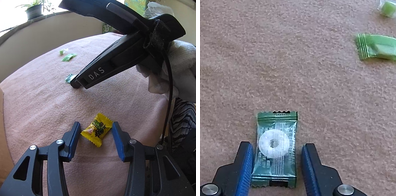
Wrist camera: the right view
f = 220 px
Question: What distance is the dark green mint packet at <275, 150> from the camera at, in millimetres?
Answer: 120 mm

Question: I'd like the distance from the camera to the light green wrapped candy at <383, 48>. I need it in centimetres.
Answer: 14.8 cm

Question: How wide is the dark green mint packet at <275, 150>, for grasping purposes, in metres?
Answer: 0.022 m

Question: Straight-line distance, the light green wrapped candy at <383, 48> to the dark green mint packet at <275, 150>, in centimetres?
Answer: 11.1 cm

